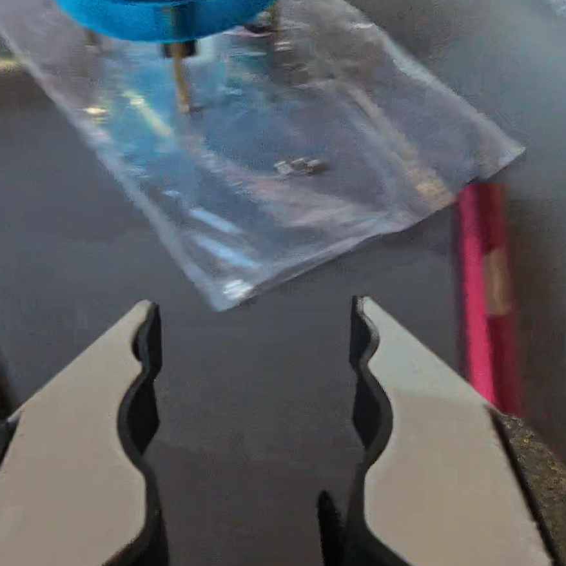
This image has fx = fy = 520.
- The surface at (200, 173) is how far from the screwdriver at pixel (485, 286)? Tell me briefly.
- About 14.7 centimetres.
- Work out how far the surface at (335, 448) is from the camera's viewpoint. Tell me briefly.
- Maybe 20.0 centimetres.
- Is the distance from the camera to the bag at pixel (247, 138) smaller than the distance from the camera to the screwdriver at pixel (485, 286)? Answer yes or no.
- no
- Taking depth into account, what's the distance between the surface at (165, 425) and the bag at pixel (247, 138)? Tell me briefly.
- Approximately 15.6 centimetres.
